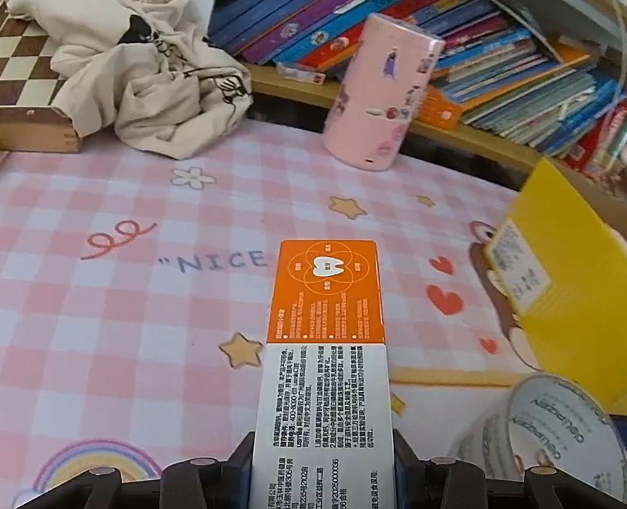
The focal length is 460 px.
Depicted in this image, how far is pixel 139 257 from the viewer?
303mm

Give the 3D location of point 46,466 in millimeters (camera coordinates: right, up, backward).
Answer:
(-130, -96, -177)

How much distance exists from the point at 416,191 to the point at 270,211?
191 millimetres

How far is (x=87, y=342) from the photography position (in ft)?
0.785

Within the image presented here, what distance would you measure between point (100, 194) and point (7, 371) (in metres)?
0.177

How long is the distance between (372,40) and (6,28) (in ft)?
1.237

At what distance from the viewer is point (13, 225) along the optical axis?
0.291 meters

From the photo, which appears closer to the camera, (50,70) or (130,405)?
(130,405)

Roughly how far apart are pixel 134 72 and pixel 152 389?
29.4cm

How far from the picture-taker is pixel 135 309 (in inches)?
10.56

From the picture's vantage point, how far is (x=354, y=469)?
0.109 m

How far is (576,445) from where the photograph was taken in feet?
0.631

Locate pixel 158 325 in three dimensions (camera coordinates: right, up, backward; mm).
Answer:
(-93, -41, -264)

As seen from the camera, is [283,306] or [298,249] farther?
[298,249]

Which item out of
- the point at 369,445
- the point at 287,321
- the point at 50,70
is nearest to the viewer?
the point at 369,445

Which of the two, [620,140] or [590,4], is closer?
[590,4]

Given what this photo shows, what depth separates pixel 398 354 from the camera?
0.303 m

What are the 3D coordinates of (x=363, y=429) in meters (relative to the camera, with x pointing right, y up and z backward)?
(0.013, -0.047, -0.118)

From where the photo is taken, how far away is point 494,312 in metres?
0.375

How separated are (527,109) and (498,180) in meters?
0.126

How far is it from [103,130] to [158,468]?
1.157 ft

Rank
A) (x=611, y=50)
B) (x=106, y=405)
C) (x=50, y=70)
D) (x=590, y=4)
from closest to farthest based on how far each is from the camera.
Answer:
(x=106, y=405) → (x=50, y=70) → (x=590, y=4) → (x=611, y=50)

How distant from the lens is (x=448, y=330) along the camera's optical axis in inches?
13.29
